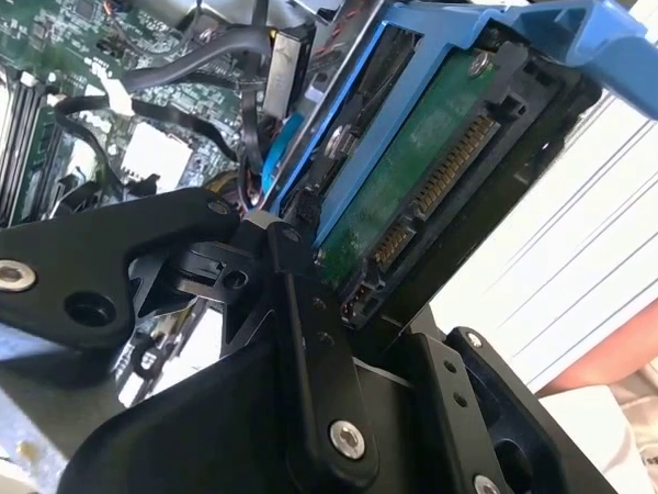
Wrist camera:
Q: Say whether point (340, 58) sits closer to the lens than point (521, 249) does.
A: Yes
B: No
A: A: Yes
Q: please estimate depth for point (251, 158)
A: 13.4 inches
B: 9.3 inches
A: B: 9.3 inches
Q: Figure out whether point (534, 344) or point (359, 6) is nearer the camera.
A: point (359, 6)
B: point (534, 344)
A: A: point (359, 6)
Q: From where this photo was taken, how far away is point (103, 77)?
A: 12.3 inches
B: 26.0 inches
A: A: 12.3 inches
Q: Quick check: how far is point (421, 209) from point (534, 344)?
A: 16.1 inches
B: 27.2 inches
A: A: 16.1 inches
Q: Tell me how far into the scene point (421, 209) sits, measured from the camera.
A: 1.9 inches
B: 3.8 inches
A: B: 3.8 inches
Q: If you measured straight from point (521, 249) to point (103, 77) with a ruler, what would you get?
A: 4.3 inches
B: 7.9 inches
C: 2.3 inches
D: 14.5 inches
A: D: 14.5 inches
